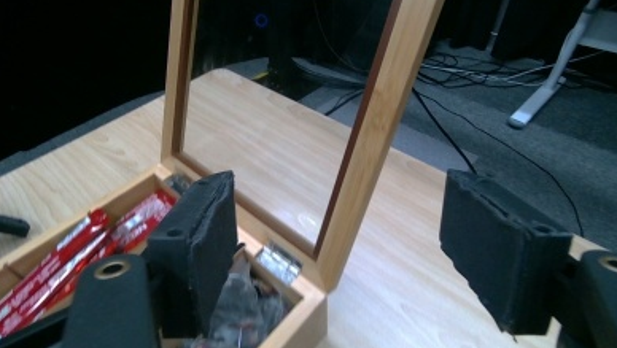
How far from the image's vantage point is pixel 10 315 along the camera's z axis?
0.273 meters

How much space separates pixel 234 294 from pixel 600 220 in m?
1.353

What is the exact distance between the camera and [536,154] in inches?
53.93

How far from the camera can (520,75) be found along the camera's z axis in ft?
5.715

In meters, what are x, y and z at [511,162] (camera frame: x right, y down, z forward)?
(0.793, -0.044, 1.343)

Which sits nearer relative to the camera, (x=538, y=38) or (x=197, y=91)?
(x=197, y=91)

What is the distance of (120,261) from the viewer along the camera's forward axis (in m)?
0.066

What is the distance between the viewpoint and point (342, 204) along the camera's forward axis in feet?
0.764

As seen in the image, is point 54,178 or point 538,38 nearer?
point 54,178

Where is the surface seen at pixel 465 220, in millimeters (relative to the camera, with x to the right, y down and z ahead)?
(39, 12, 87)

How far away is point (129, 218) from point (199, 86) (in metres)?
0.146

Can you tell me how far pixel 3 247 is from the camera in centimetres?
38.4

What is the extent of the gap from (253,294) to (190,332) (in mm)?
208

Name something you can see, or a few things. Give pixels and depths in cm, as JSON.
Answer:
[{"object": "red packets", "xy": [77, 247], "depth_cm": 29.8}]

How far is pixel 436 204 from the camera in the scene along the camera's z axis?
1.327 ft

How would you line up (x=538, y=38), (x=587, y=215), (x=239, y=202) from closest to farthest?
(x=239, y=202), (x=587, y=215), (x=538, y=38)

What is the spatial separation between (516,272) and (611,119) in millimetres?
1944

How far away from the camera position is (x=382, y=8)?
0.202m
